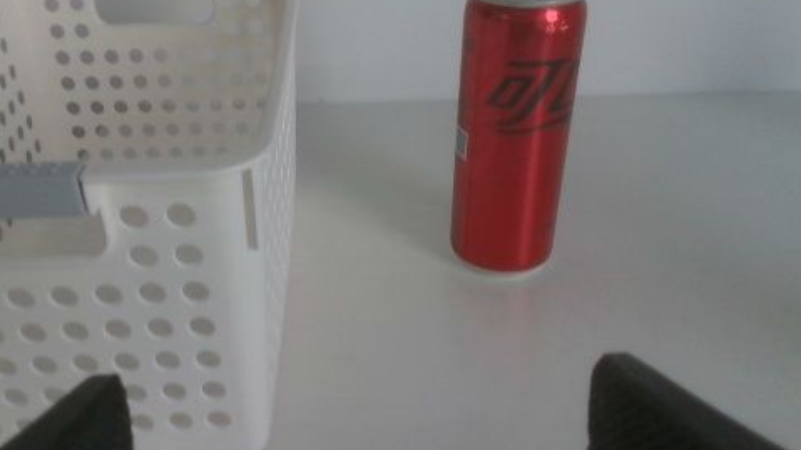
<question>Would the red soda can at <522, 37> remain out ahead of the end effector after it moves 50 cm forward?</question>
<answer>nope</answer>
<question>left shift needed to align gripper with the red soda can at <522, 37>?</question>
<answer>nope</answer>
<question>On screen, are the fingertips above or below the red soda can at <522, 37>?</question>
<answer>below</answer>
